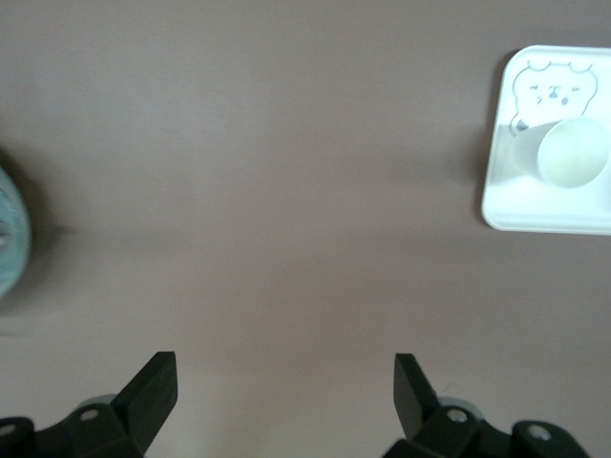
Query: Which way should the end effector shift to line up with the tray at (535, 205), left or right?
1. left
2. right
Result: 2
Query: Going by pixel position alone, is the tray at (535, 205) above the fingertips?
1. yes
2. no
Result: 1
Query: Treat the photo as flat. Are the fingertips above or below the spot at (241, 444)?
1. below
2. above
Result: 2
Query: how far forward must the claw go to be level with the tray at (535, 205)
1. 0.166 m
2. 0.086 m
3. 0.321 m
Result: 3
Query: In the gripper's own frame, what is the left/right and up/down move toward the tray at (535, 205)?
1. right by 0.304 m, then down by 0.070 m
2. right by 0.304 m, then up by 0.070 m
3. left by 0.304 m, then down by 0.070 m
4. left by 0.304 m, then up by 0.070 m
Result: 2
